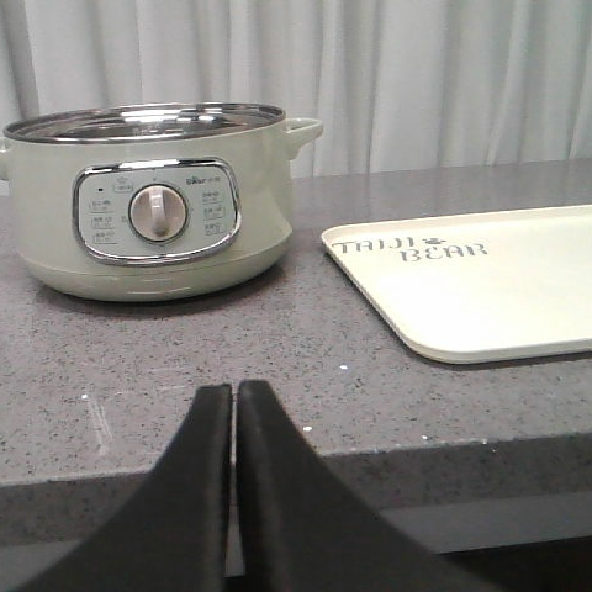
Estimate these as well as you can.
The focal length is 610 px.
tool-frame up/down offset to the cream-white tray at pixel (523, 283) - Down 11.2 cm
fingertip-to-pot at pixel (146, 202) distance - 31.0 cm
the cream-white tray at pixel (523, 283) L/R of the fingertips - Right
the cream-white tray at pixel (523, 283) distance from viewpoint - 47.3 cm
